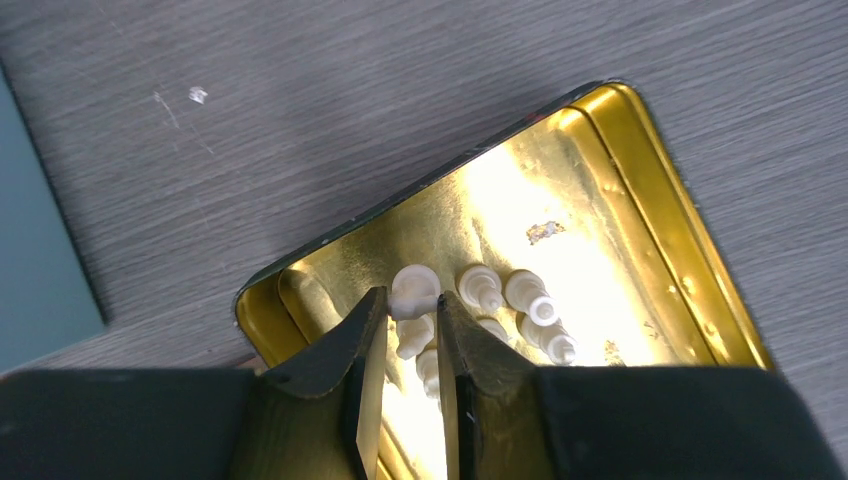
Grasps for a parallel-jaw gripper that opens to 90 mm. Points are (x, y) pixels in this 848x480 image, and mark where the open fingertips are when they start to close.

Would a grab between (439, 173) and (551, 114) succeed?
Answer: No

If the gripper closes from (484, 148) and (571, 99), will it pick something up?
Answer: No

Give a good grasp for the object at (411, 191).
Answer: [[523, 173], [532, 73]]

